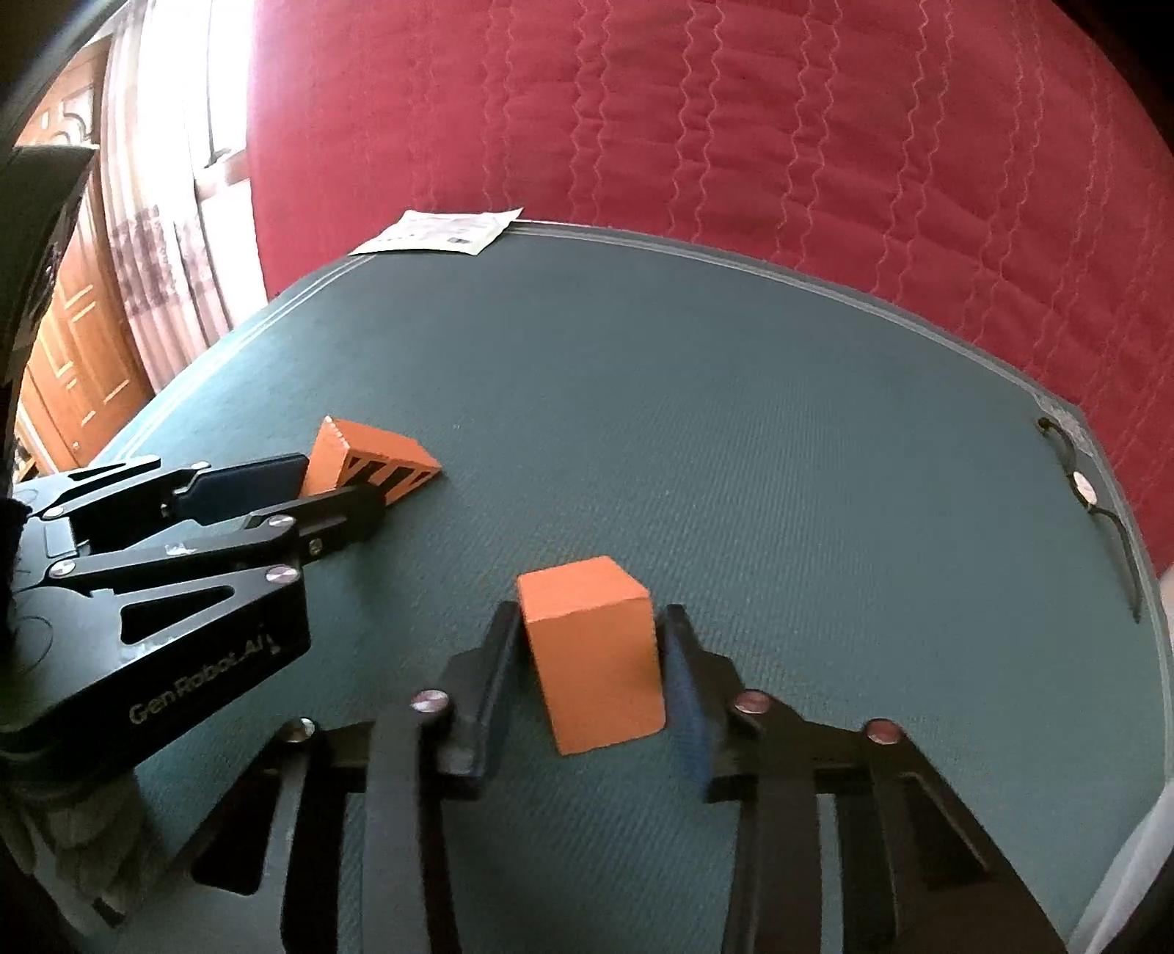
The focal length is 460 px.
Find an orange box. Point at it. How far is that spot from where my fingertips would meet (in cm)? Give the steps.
Where the fingertips would meet: at (592, 624), depth ~ 12.9 cm
Orange box: at (588, 617), depth ~ 10.5 cm
Forward = object depth - fingertip depth = 10.5 - 12.9 = -2.4 cm
Right of the fingertips ~ -0.1 cm
Down from the fingertips ~ -0.9 cm
Distance = sqrt(forward**2 + right**2 + down**2) = sqrt((-2.4)**2 + (-0.1)**2 + (-0.9)**2) = 2.6 cm
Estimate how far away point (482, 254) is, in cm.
31.9
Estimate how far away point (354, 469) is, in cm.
13.4
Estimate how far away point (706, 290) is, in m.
0.281
